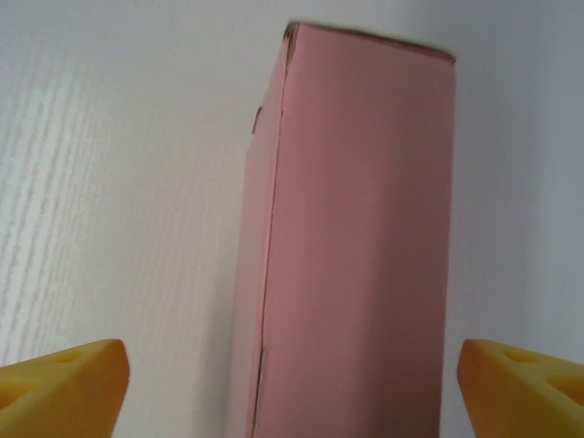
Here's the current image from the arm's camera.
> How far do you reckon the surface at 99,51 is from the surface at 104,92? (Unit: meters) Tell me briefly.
Just about 0.018 meters.
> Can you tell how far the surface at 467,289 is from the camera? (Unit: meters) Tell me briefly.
The camera is 0.184 meters from the surface at 467,289.
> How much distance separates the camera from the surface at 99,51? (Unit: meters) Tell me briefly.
It's about 0.156 meters away.
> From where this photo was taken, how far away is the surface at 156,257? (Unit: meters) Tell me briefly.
0.154 meters or so.
